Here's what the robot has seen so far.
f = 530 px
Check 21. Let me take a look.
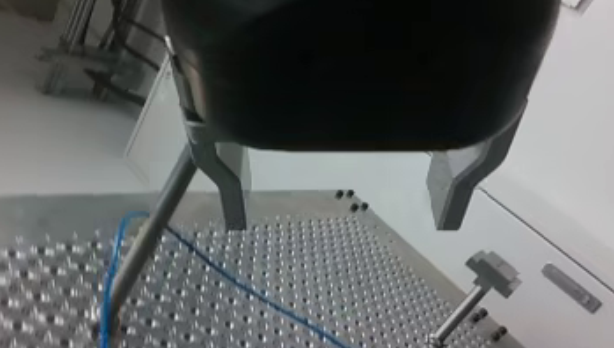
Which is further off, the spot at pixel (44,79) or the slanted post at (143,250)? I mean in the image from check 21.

the spot at pixel (44,79)

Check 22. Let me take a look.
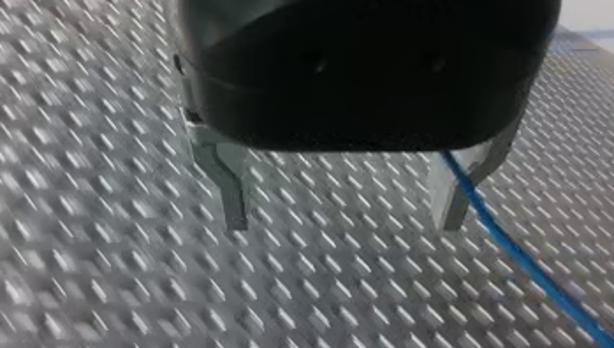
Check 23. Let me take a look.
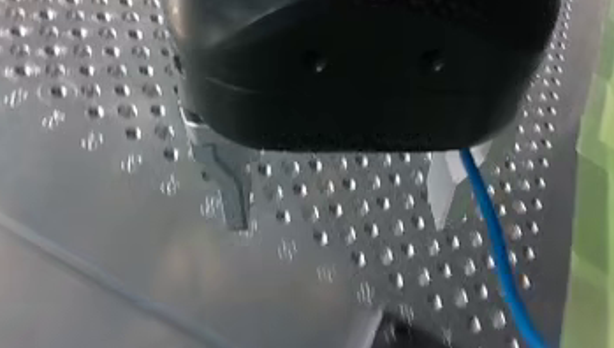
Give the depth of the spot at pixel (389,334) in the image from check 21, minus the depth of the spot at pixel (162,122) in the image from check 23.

24.7 cm

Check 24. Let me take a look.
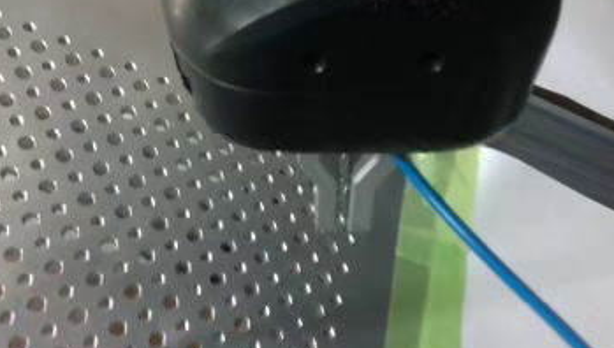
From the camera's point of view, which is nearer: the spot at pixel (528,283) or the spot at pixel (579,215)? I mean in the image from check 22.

the spot at pixel (528,283)

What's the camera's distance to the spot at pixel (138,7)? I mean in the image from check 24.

approx. 34.5 cm

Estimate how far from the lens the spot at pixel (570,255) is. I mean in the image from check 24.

approx. 38.6 cm

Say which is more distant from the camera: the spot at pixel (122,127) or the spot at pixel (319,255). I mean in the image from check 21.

the spot at pixel (122,127)

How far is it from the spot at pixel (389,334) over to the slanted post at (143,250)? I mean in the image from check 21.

approx. 28.2 cm

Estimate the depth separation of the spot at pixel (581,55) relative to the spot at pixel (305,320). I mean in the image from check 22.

approx. 36.4 cm

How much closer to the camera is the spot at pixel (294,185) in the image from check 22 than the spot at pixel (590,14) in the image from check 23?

23.2 cm

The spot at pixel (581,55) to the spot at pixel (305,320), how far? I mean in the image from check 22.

approx. 50.3 cm

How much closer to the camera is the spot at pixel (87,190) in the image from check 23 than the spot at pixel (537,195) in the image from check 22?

12.1 cm

